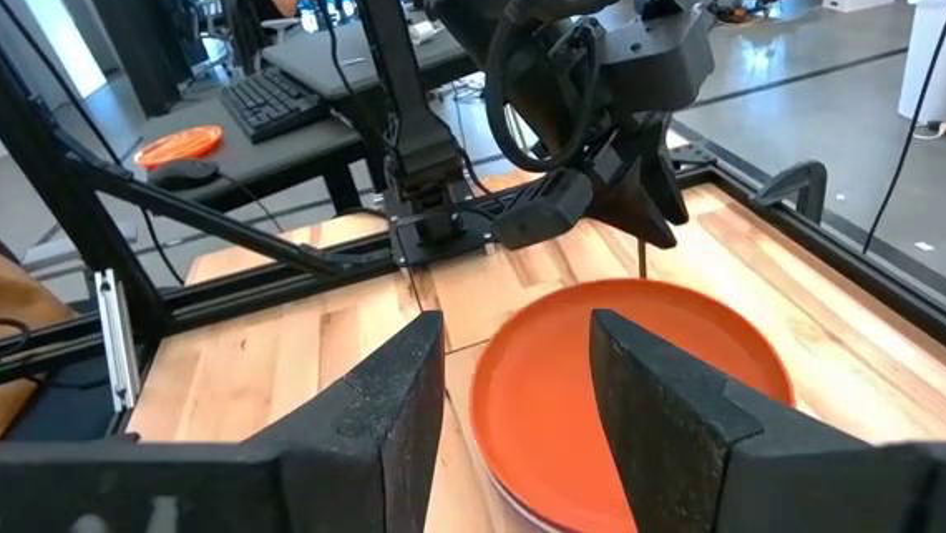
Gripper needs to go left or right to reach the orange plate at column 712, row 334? Right.
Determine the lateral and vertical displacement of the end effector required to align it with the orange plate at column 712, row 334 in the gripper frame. Right: 16.1 cm, down: 14.2 cm.
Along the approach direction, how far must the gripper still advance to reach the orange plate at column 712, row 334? Approx. 23.7 cm.
